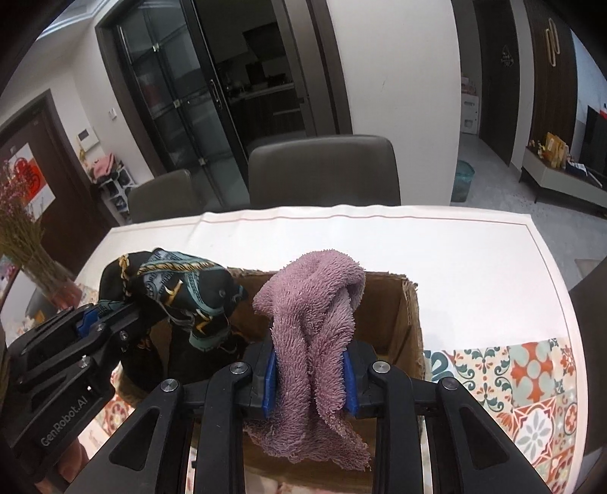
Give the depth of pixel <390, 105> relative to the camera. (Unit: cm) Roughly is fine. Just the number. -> 91
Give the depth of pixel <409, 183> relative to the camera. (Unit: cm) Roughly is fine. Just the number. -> 122
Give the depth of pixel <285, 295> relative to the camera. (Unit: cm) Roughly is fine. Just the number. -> 10
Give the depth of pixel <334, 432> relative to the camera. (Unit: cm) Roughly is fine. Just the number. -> 9
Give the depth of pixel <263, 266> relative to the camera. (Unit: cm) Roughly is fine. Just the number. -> 41
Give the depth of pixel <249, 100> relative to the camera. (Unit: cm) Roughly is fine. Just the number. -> 262
